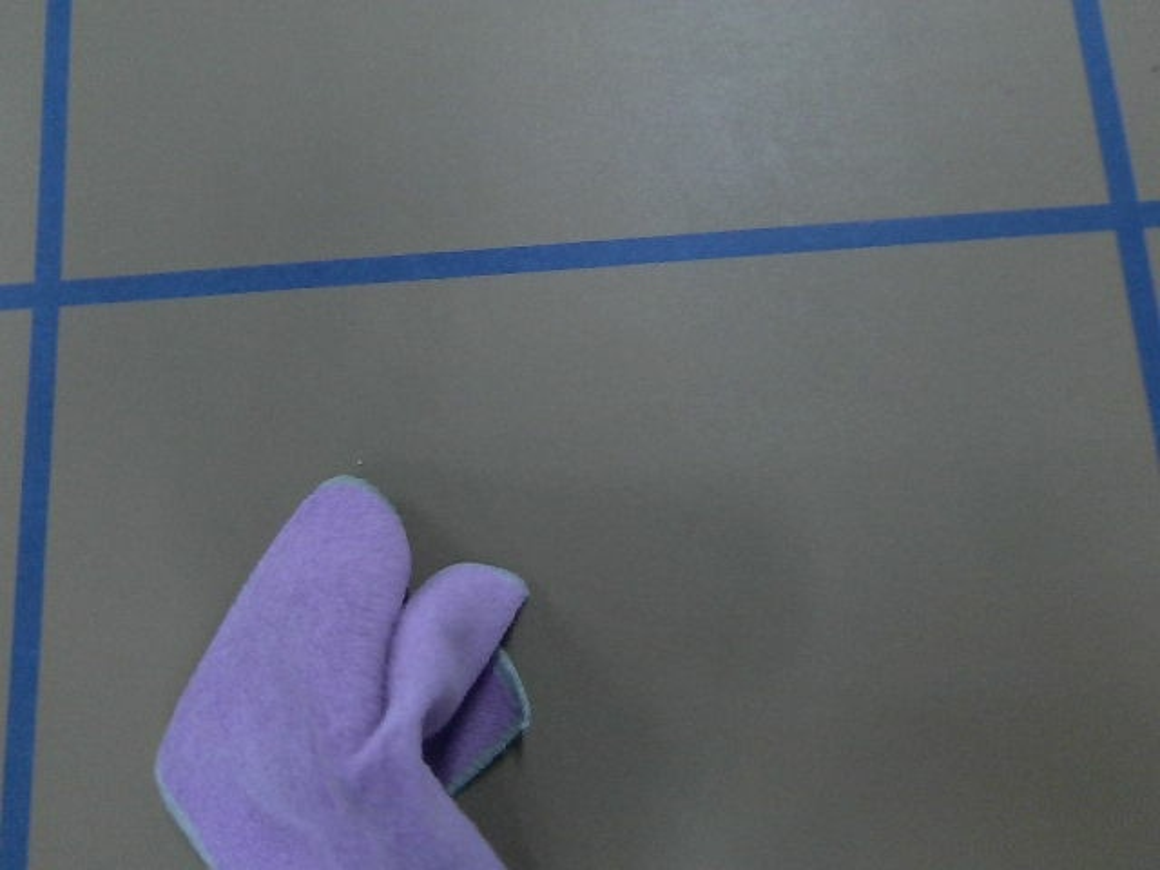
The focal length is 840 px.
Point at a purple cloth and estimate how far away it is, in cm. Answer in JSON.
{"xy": [339, 705], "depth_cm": 19.7}
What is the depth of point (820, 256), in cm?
29.9
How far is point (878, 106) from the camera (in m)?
0.308
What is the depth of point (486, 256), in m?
0.304
